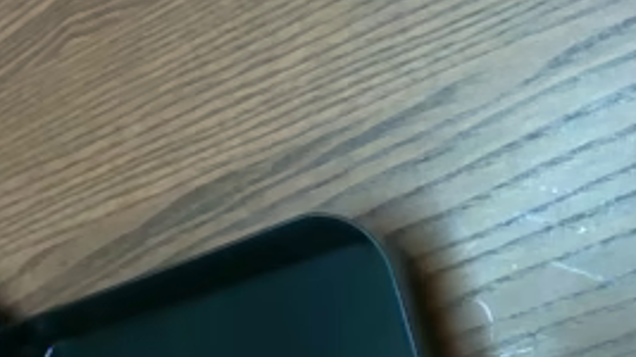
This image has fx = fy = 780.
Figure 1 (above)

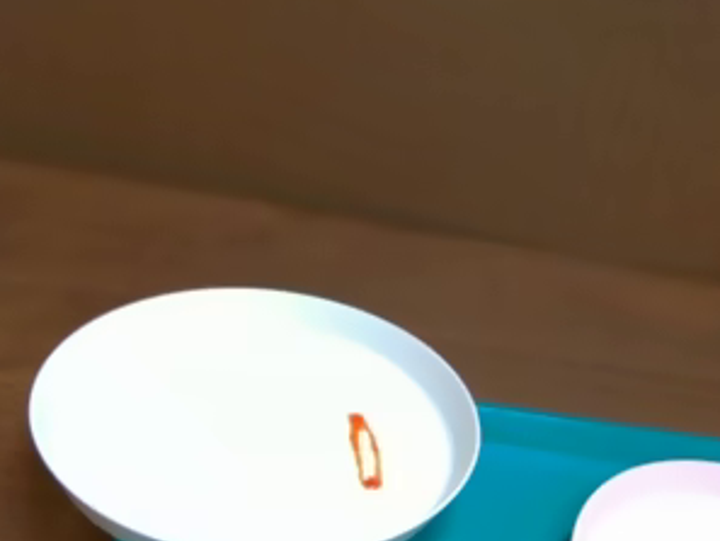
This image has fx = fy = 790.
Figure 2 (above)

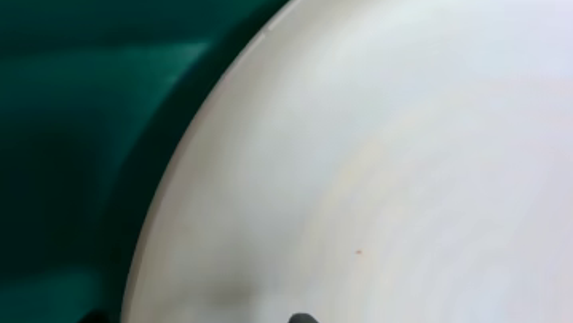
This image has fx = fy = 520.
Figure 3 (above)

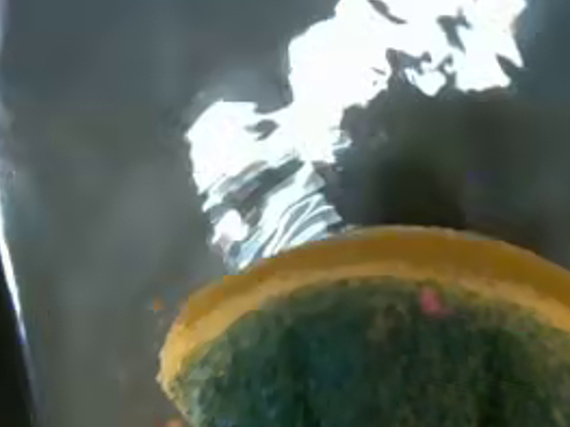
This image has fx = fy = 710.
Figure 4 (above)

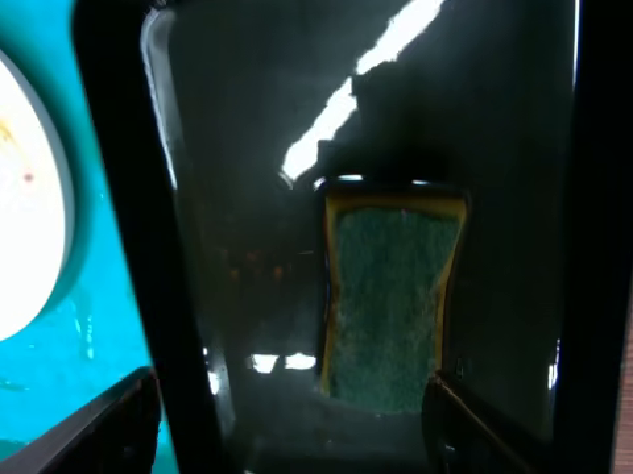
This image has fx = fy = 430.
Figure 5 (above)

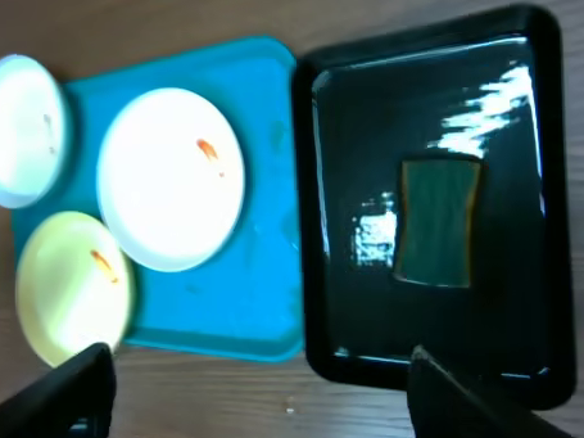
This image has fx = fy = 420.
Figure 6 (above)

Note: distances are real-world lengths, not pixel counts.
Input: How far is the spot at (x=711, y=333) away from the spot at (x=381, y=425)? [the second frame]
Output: 0.299 metres
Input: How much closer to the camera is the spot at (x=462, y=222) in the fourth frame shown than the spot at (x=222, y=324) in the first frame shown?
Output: 0.118 metres
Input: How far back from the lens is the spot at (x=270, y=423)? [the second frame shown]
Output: 0.361 metres
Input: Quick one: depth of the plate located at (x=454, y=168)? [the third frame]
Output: 0.130 metres
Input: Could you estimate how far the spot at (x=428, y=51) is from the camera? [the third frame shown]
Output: 0.123 metres
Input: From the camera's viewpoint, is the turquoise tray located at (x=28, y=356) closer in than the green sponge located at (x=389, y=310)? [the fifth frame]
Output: no
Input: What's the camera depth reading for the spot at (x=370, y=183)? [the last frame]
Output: 0.359 metres
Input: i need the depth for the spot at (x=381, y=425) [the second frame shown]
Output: 0.364 metres
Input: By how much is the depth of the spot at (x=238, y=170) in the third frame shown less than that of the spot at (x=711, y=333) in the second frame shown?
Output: 0.430 metres
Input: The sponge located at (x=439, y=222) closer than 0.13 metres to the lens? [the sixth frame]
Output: no
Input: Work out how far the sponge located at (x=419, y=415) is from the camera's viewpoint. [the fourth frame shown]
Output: 0.071 metres
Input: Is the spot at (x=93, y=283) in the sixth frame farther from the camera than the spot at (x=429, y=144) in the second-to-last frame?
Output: yes
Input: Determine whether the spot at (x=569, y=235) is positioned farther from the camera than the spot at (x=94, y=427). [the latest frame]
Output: yes
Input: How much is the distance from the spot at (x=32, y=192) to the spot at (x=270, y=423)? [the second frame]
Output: 0.299 metres
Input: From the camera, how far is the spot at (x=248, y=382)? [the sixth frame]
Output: 0.417 metres
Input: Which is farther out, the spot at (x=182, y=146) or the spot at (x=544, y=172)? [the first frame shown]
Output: the spot at (x=182, y=146)
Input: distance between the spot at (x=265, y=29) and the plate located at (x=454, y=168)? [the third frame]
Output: 0.056 metres
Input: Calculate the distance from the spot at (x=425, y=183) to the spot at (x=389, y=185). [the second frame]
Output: 0.028 metres
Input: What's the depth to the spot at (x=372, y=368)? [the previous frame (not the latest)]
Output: 0.185 metres
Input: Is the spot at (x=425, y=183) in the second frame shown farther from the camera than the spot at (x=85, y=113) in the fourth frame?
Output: yes
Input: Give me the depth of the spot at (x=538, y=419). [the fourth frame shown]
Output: 0.072 metres
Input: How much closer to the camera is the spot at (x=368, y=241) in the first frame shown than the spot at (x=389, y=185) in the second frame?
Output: 0.347 metres
